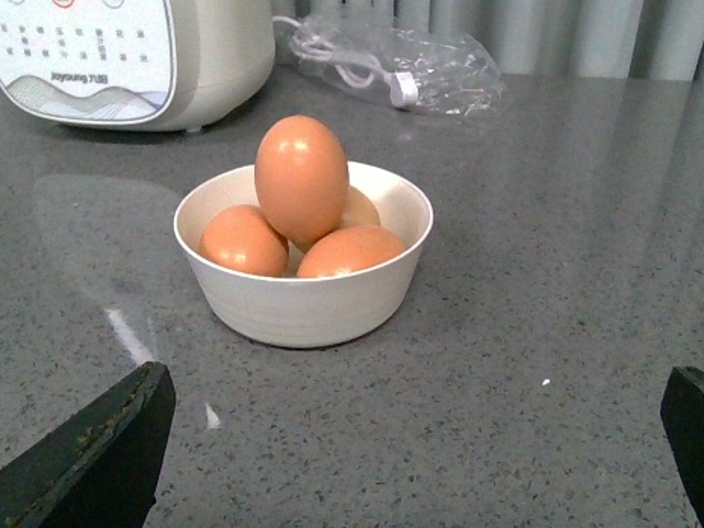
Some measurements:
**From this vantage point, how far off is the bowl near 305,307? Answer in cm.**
24.8

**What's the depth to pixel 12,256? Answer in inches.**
13.4

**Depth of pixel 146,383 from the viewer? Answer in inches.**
3.6

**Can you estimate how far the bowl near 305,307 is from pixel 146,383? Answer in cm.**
15.7

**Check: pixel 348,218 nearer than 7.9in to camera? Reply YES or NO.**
NO.

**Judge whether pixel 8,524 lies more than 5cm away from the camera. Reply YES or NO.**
YES.

